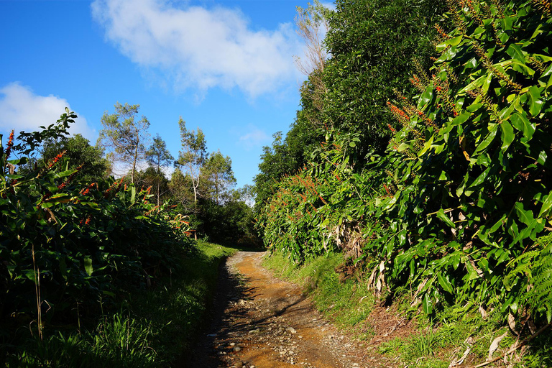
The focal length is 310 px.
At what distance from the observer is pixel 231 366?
3.75m

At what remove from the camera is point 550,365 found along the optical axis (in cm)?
223

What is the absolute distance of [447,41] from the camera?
7.99ft

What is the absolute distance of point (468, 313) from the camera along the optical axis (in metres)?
3.18

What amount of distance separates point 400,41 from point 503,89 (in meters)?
4.59

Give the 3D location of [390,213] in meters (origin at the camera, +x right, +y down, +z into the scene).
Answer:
(1.43, 0.37, 3.86)

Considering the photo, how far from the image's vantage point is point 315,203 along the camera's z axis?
791 cm

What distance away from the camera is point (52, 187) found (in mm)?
2305

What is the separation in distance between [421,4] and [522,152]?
502cm

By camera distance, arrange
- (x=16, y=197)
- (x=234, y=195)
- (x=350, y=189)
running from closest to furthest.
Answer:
(x=16, y=197) → (x=350, y=189) → (x=234, y=195)

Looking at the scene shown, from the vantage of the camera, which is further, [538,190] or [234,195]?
[234,195]

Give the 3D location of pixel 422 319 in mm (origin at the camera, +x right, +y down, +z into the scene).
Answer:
(1728, 1593, 3631)

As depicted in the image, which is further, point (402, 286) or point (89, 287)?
point (402, 286)

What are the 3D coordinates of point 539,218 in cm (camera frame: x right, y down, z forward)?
(191, 25, 224)

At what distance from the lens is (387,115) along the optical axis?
5.81 metres

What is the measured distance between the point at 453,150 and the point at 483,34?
36.6 inches

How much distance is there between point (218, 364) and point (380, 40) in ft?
20.6

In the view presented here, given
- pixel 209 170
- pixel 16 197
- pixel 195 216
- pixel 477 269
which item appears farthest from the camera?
pixel 209 170

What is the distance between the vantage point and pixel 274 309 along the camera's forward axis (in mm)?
6285

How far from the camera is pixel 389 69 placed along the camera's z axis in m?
6.05

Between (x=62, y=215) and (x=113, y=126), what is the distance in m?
32.9

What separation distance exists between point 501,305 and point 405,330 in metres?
1.37

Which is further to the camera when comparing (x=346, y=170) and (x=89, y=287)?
(x=346, y=170)
